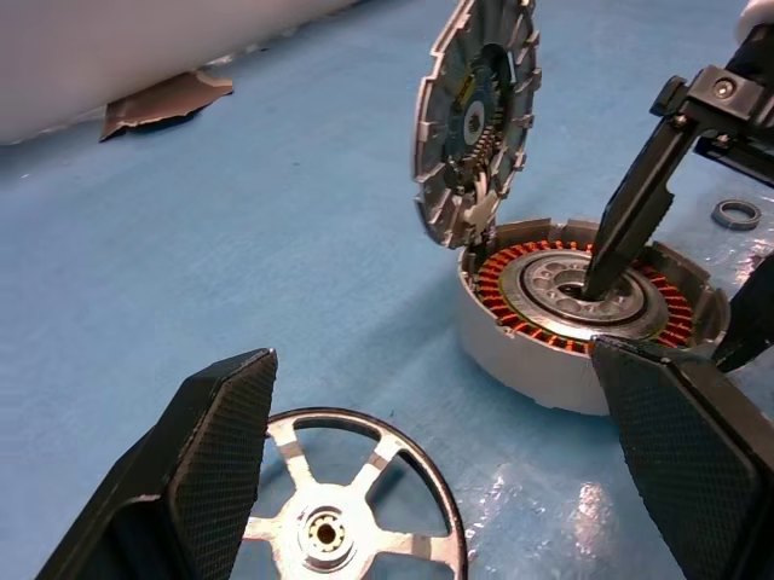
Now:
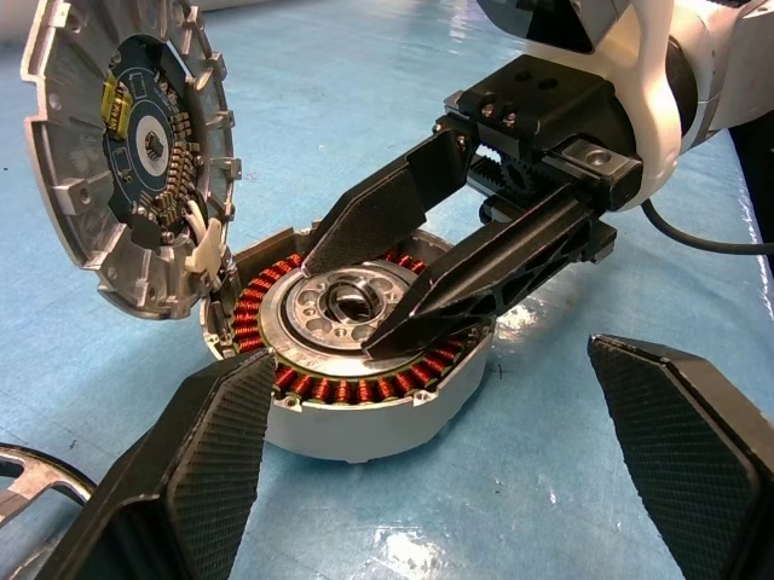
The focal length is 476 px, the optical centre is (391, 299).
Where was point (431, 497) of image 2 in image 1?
hidden
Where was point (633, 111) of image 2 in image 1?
out of view
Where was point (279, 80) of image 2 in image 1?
hidden
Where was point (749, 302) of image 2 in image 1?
out of view
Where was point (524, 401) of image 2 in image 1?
out of view
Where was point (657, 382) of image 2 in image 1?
on the gripper
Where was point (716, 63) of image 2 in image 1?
out of view
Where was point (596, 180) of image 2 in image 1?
out of view
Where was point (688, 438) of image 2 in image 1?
on the gripper
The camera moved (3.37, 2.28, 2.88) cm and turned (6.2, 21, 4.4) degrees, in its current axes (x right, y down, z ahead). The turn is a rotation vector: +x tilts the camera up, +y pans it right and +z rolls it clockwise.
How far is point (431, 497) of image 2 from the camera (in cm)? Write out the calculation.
In image 1: hidden, so can't triangulate
Depth ≈ 14.0 cm
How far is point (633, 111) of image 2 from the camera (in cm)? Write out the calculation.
In image 1: out of view, so can't triangulate
Depth ≈ 14.3 cm
